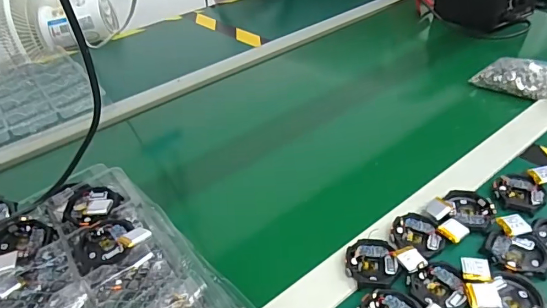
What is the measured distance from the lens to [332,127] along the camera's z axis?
1.057m

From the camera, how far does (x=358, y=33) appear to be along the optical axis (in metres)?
1.054

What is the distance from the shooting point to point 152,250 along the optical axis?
1.215ft

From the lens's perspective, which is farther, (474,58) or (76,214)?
(474,58)

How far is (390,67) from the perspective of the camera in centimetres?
105.1

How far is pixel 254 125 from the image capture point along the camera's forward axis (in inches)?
39.89

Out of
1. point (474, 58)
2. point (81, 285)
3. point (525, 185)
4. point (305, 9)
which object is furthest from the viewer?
point (305, 9)

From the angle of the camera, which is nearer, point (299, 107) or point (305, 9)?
point (299, 107)

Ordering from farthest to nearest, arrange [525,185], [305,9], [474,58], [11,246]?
[305,9], [474,58], [525,185], [11,246]

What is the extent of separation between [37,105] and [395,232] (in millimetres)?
585

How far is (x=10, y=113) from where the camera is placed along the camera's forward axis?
0.664 meters

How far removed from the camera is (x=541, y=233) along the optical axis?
1.361 ft

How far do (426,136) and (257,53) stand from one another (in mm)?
455

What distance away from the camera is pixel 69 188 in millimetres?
450

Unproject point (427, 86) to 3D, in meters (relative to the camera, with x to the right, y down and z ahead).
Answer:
(0.364, -0.159, 1.024)

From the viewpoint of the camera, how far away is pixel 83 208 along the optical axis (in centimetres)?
40.0

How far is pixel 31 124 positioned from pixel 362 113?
0.721 m

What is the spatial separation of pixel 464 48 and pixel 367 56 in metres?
0.214

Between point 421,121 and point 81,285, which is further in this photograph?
point 421,121

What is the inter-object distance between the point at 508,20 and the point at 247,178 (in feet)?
1.973

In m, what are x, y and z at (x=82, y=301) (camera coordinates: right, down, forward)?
(-0.155, 0.119, 0.340)

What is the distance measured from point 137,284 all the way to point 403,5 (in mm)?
930

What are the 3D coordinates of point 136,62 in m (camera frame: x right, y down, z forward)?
(-0.301, -0.200, 0.935)
